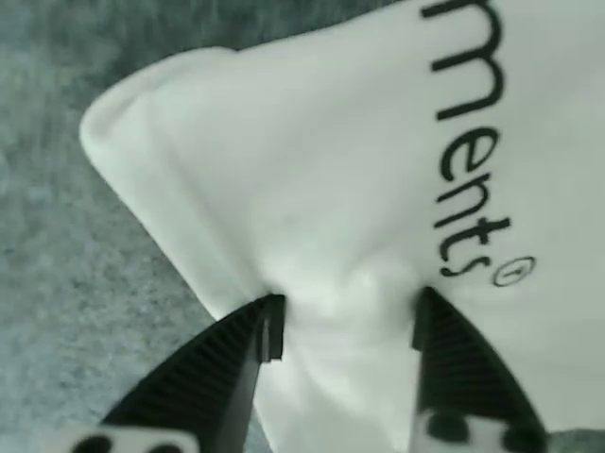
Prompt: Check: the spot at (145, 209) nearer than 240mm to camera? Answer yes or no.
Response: yes

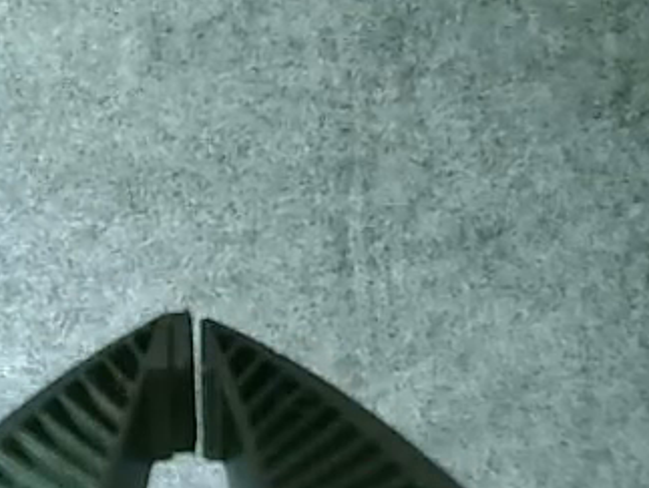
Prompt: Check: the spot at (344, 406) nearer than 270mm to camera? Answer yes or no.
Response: yes

